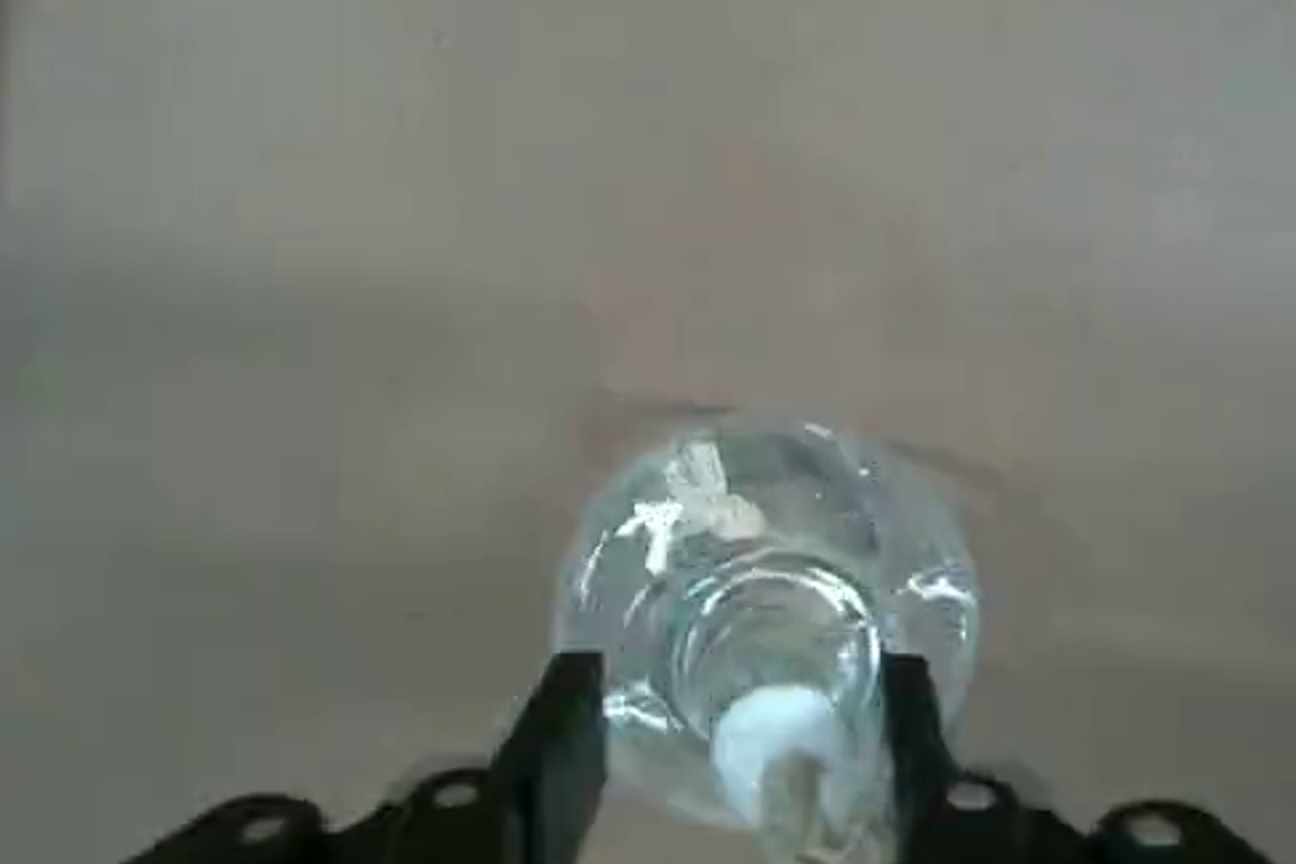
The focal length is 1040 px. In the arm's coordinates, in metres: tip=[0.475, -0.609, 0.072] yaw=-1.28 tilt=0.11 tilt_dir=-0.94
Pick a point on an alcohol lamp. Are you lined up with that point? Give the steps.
Alcohol lamp: pixel (772, 620)
Where the gripper would land: (744, 704)
Gap right in the image ≈ 0.005 m
Gap up in the image ≈ 0.011 m
Image right, in the arm's axes = (cos(yaw), sin(yaw)) = (cos(-1.28), sin(-1.28)) = (0.287, -0.958)
Image up, in the arm's axes = (-sin(yaw), cos(yaw)) = (0.958, 0.287)
Move = gap right · image right + gap up · image up = 0.005 · (0.287, -0.958) + 0.011 · (0.958, 0.287) = (0.012, -0.002) m
Target = tip + move = (0.475, -0.609) + (0.012, -0.002) = (0.487, -0.611) m
Length of the move = √(0.012² + (-0.002)²) = 0.012 m
Lined up (within 0.02 m)? 0.012 < 0.02, so yes
